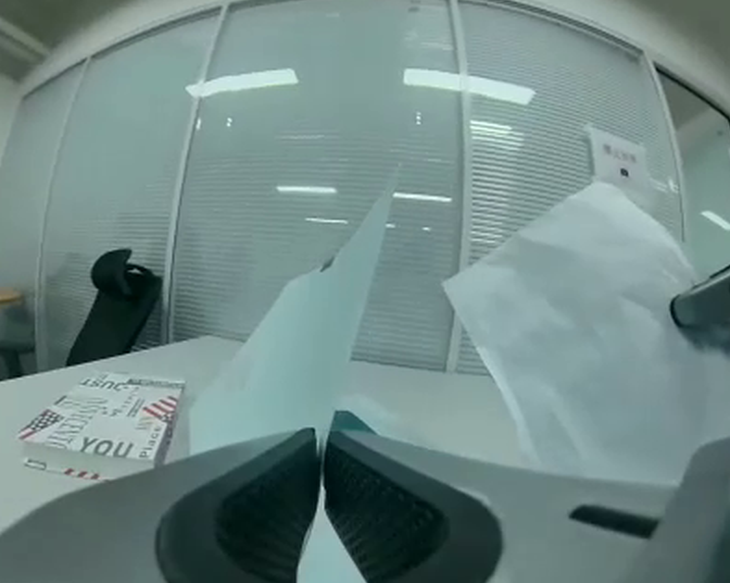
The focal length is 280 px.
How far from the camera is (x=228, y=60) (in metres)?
0.948

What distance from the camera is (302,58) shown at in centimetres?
94.3

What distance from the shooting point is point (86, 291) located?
95.7 centimetres

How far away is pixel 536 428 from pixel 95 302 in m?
1.404

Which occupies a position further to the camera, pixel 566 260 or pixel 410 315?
pixel 410 315

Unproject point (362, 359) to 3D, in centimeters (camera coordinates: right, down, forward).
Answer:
(-0.6, 23.1, 93.0)

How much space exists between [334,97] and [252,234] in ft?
2.005

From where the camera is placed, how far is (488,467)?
71 mm

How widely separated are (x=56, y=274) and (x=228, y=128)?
4.097 ft

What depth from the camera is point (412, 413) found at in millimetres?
546

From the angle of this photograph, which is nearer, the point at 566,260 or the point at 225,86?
the point at 566,260

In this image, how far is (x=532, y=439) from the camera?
0.208 metres

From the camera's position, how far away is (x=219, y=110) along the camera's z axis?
37.30 inches

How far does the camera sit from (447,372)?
90.0cm

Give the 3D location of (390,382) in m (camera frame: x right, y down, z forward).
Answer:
(0.070, 0.240, 0.729)

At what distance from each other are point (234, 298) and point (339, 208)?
0.501 metres

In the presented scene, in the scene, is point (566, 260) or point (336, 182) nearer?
point (566, 260)

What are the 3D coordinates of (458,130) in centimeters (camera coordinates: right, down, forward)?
(35.1, -57.5, 93.4)

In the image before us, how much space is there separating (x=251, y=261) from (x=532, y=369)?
0.919 metres

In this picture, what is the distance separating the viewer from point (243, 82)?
946mm

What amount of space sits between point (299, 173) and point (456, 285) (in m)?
0.831
